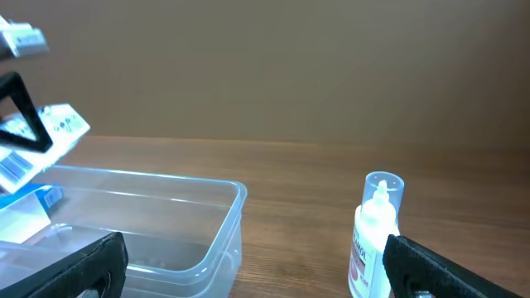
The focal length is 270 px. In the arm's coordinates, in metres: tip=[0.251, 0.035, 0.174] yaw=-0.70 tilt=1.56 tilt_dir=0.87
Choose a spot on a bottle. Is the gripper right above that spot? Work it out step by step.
Bottle: at (376, 212)
Spot straight below the gripper: below the picture
Offset right in the picture: about 0.092 m
Offset up in the picture: about 0.109 m
Picture right, in the arm's axes = (cos(yaw), sin(yaw)) = (cos(-0.70), sin(-0.70)) = (0.765, -0.644)
Picture up, in the arm's axes = (-sin(yaw), cos(yaw)) = (0.644, 0.765)
Move = offset right * picture right + offset up * picture up = 0.092 * (0.765, -0.644) + 0.109 * (0.644, 0.765) = (0.141, 0.024) m
Goal = tip + move = (0.251, 0.035) + (0.141, 0.024) = (0.392, 0.059) m
Distance to move = sqrt(0.141^2 + 0.024^2) = 0.143 m
Lined up (within 0.02 m)? 0.143 >= 0.02, so no
